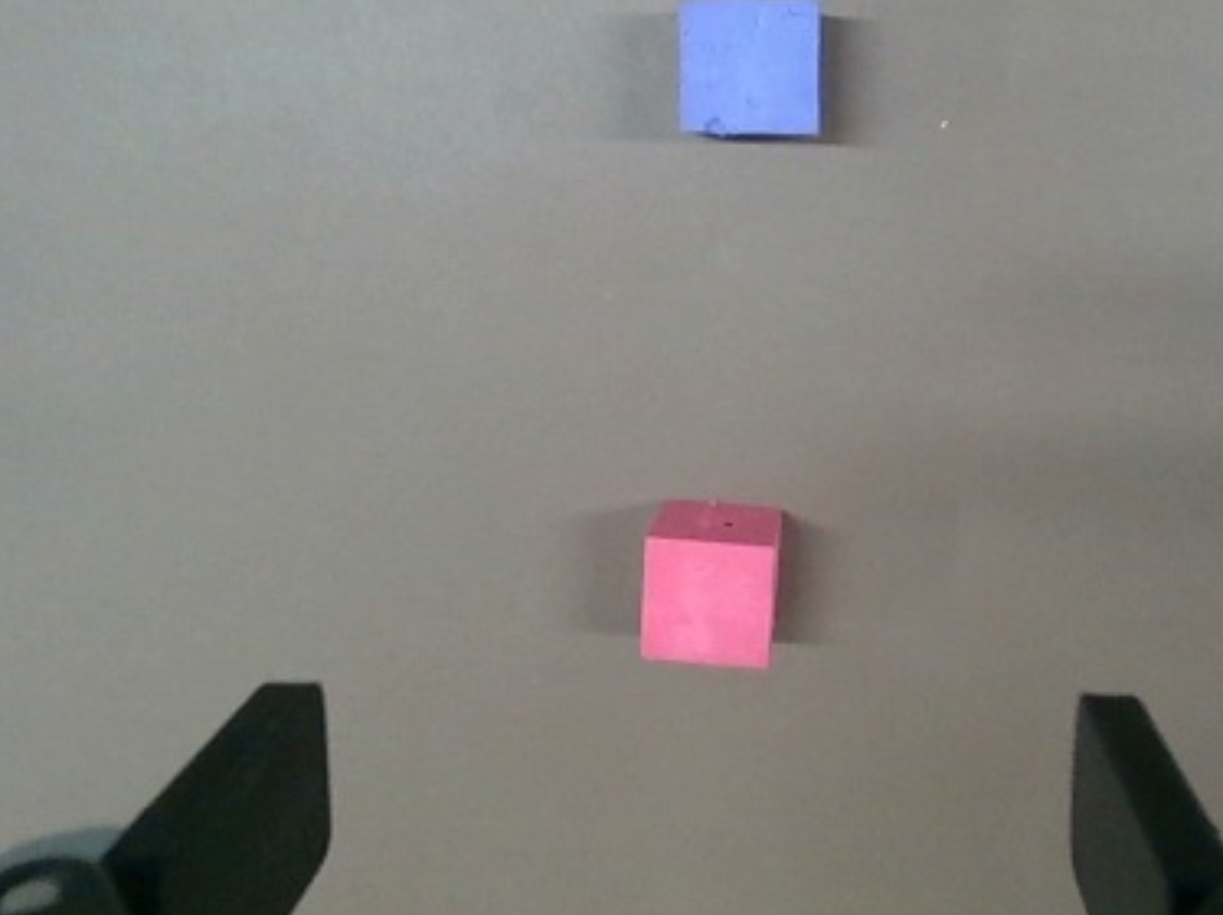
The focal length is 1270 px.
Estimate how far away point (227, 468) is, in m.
0.643
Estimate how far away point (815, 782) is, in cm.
65.0
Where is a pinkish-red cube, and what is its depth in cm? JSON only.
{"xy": [707, 580], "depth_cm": 58.0}
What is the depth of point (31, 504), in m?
0.649
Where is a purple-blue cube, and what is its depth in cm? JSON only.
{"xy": [750, 73], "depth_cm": 55.2}
